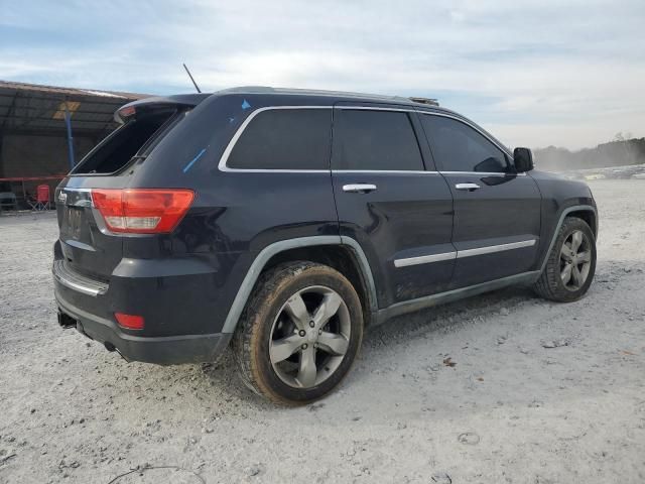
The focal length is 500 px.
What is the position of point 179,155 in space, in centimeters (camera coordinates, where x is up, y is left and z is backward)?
(42, 70, -243)

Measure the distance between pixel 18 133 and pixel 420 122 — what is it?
23346mm

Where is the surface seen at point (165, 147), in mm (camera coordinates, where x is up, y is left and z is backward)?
(463, 771, -2443)

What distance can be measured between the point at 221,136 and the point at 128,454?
1.61m

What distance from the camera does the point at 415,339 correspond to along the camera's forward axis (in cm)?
370

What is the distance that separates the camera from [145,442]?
245 cm

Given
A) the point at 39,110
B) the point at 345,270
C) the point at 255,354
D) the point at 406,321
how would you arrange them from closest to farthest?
1. the point at 255,354
2. the point at 345,270
3. the point at 406,321
4. the point at 39,110

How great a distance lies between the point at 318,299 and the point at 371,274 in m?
0.37

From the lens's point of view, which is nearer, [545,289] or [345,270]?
[345,270]

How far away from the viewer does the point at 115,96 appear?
1873 cm

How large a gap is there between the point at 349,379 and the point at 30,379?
2026 mm

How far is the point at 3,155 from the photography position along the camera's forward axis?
2161cm

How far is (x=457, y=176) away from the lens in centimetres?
358

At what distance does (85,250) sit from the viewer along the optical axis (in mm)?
2635

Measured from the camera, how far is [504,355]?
332cm

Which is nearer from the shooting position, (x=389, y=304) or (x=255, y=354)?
(x=255, y=354)

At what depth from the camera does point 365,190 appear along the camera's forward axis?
2.97 meters

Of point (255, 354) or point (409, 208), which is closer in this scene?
point (255, 354)

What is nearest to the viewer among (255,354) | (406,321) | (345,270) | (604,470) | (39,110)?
(604,470)

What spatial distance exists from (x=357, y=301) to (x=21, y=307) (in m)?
3.55

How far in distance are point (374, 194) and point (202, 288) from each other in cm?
120

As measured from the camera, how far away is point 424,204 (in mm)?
3264

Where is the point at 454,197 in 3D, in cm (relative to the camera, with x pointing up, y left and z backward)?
(31, -92, -346)
